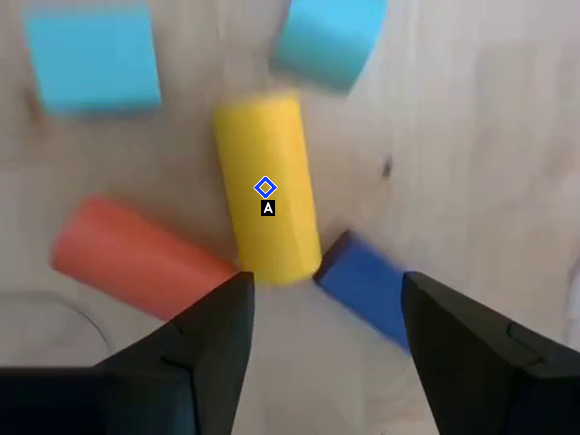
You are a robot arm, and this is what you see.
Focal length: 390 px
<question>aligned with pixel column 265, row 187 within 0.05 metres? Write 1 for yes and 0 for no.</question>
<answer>1</answer>
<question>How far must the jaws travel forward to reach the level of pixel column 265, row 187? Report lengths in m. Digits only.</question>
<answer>0.022</answer>
